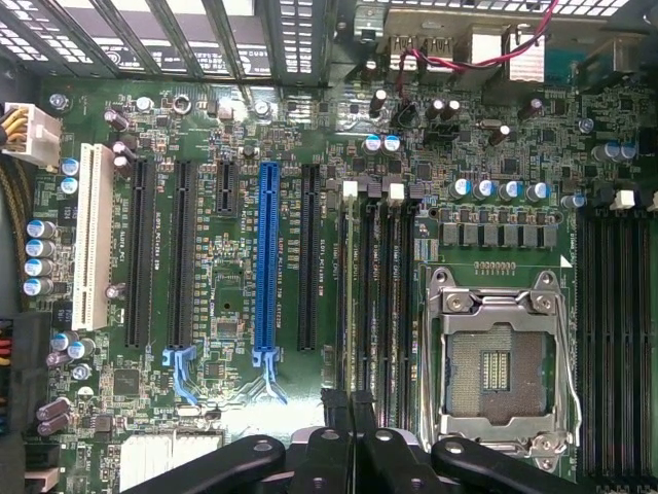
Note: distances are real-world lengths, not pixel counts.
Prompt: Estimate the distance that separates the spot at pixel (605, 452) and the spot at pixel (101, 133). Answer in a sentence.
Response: The segment joining the spot at pixel (605, 452) and the spot at pixel (101, 133) has a length of 11.9 inches.

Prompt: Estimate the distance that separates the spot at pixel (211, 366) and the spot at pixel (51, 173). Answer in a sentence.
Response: The segment joining the spot at pixel (211, 366) and the spot at pixel (51, 173) has a length of 4.9 inches.

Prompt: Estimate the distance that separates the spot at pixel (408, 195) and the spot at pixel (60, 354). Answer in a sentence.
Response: The segment joining the spot at pixel (408, 195) and the spot at pixel (60, 354) has a length of 7.1 inches.

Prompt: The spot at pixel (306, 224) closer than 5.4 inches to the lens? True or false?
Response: false

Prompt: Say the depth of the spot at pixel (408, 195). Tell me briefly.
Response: The depth of the spot at pixel (408, 195) is 7.5 inches.

